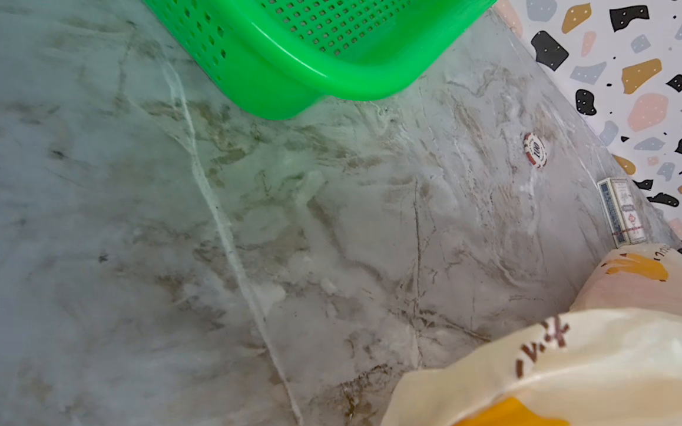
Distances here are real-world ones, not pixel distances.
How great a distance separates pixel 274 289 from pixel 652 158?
0.644 meters

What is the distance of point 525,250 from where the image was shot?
36.0 cm

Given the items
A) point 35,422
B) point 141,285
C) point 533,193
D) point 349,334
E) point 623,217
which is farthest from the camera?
point 623,217

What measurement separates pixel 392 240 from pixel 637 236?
403 millimetres

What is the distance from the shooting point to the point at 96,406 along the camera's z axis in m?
0.179

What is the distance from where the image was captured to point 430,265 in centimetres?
29.3

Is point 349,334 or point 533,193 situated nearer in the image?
point 349,334

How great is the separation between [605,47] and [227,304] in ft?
1.808

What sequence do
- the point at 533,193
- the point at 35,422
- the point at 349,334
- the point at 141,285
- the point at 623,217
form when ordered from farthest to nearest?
1. the point at 623,217
2. the point at 533,193
3. the point at 349,334
4. the point at 141,285
5. the point at 35,422

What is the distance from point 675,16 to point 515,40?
7.57 inches

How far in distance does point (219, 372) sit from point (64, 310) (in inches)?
2.66

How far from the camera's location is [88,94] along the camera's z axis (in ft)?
0.720

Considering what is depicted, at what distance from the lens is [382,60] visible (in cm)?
19.2

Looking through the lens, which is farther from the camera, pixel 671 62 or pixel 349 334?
pixel 671 62

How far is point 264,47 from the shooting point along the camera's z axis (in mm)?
163

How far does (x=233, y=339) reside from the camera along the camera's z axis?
0.211m

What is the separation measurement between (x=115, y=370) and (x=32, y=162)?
0.300ft

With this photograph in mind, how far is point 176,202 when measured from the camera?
0.726ft

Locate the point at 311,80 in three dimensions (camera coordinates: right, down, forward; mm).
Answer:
(-10, -49, 170)

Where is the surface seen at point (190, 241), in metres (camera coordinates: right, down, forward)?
(-0.074, 0.015, 0.218)

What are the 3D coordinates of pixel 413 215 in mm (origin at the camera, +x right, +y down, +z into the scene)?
(57, 3, 299)

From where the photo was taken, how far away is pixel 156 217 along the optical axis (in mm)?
214

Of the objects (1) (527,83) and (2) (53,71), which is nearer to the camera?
(2) (53,71)
